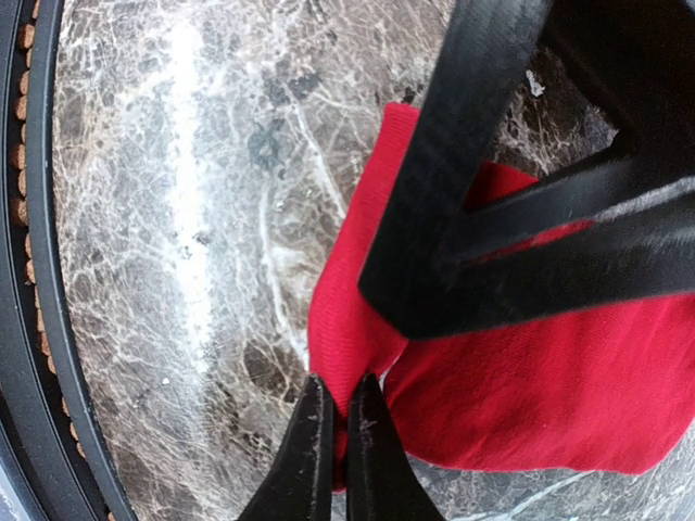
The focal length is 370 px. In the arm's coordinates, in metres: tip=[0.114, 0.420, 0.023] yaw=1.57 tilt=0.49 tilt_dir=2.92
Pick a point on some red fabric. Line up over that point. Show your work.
Red fabric: pixel (588, 390)
Going straight down, the gripper lands at: (335, 369)
Gap right in the picture: about 0.082 m
Gap up in the picture: about -0.014 m
Picture right, in the arm's axes = (cos(yaw), sin(yaw)) = (cos(1.57), sin(1.57)) = (0.001, 1.000)
Picture up, in the arm's axes = (-sin(yaw), cos(yaw)) = (-1.000, 0.001)
Move = gap right * picture right + gap up * picture up = 0.082 * (0.001, 1.000) + (-0.014) * (-1.000, 0.001) = (0.014, 0.082) m
Goal = tip + move = (0.114, 0.420) + (0.014, 0.082) = (0.128, 0.502) m
Distance to move = sqrt(0.014^2 + 0.082^2) = 0.083 m
Lined up before the move (within 0.02 m)? 0.083 >= 0.02, so no
